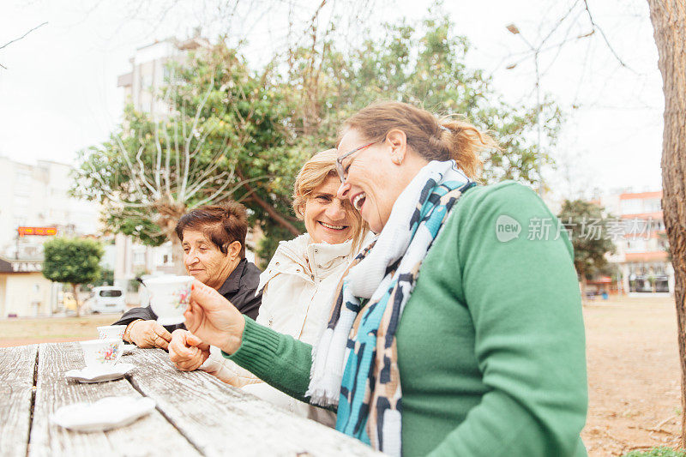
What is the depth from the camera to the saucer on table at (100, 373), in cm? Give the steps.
Edges: (64, 376), (135, 367)
Actual size parallel to the image plane ≈ 24.8 cm
Apparent size = √((135 - 64)² + (376 - 367)²) = 72 px
Focal length ≈ 460 px
Depth = focal length · actual size / apparent size = 460 · 24.8 / 72 = 158.4 cm
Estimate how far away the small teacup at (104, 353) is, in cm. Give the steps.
Edges: (82, 355), (122, 350)
Actual size parallel to the image plane ≈ 14.0 cm
Apparent size = √((122 - 82)² + (355 - 350)²) = 40 px
Depth = focal length · actual size / apparent size = 460 · 14.0 / 40 = 161.0 cm
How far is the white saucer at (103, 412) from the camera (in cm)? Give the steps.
Edges: (53, 423), (155, 404)
Actual size parallel to the image plane ≈ 23.5 cm
Apparent size = √((155 - 53)² + (423 - 404)²) = 104 px
Depth = focal length · actual size / apparent size = 460 · 23.5 / 104 = 103.9 cm
